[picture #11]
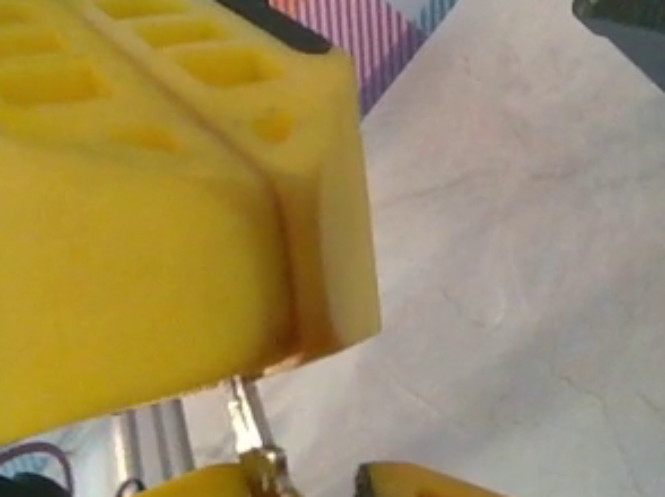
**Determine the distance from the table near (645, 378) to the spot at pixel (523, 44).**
roughly 275 millimetres

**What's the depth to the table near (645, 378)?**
The depth is 370 millimetres.

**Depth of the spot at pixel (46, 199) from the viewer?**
Looks like 72 millimetres.

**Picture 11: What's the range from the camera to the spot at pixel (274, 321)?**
Around 70 millimetres.

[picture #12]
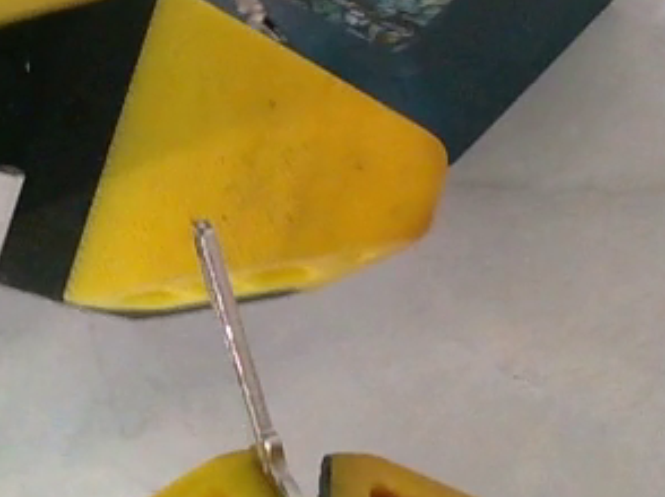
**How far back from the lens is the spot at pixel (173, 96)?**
It's 142 millimetres away.

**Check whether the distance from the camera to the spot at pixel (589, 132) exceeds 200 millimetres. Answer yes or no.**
yes

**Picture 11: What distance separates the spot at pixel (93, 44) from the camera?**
That's 92 millimetres.

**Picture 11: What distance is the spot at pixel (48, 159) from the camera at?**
About 71 millimetres from the camera.

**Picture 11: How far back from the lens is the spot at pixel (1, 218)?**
73 millimetres.

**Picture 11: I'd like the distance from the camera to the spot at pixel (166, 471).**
It's roughly 644 millimetres from the lens.

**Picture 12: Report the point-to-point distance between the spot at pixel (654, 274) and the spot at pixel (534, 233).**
It's about 44 millimetres.

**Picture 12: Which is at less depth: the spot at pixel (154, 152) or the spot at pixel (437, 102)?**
The spot at pixel (154, 152), it seems.

